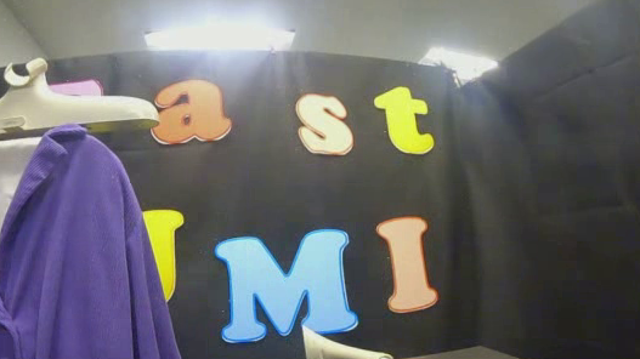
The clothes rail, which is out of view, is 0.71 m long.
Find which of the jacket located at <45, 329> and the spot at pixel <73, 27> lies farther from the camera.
The spot at pixel <73, 27>.
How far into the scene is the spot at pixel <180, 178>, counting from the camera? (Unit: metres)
About 1.008 m.
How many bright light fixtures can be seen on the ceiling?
There are two bright light fixtures on the ceiling.
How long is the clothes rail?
The clothes rail is 0.71 m long.
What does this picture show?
A purple garment hangs near a pale hanger-like object on the left, in front of a black wall decorated with large colourful letters.
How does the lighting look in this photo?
Bright overhead, with some glare.
